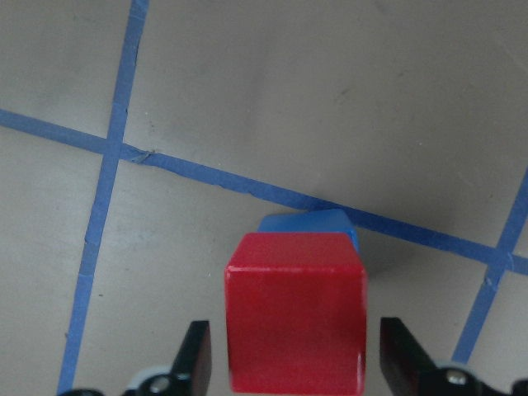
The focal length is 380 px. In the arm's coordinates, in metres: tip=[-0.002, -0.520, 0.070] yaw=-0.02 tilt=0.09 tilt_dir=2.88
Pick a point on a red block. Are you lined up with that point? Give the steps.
Red block: pixel (296, 308)
Spot straight below the gripper: (293, 336)
Offset right in the image ≈ 0.002 m
Offset up in the image ≈ 0.021 m
Image right, in the arm's axes = (cos(yaw), sin(yaw)) = (cos(-0.02), sin(-0.02)) = (1.000, -0.020)
Image up, in the arm's axes = (-sin(yaw), cos(yaw)) = (0.020, 1.000)
Move = offset right · image right + offset up · image up = 0.002 · (1.000, -0.020) + 0.021 · (0.020, 1.000) = (0.002, 0.021) m
New position = tip + move = (-0.002, -0.520) + (0.002, 0.021) = (0.000, -0.499) m
Distance to move = √(0.002² + 0.021²) = 0.021 m
Lined up (within 0.02 m)? 0.021 ≥ 0.02, so no
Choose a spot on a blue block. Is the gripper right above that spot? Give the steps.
Blue block: pixel (310, 224)
Spot straight below the gripper: (293, 336)
Offset right in the image ≈ 0.009 m
Offset up in the image ≈ 0.040 m
Image right, in the arm's axes = (cos(yaw), sin(yaw)) = (cos(-0.02), sin(-0.02)) = (1.000, -0.020)
Image up, in the arm's axes = (-sin(yaw), cos(yaw)) = (0.020, 1.000)
Move = offset right · image right + offset up · image up = 0.009 · (1.000, -0.020) + 0.040 · (0.020, 1.000) = (0.010, 0.040) m
New position = tip + move = (-0.002, -0.520) + (0.010, 0.040) = (0.008, -0.480) m
Distance to move = √(0.010² + 0.040²) = 0.041 m
Lined up (within 0.02 m)? 0.041 ≥ 0.02, so no
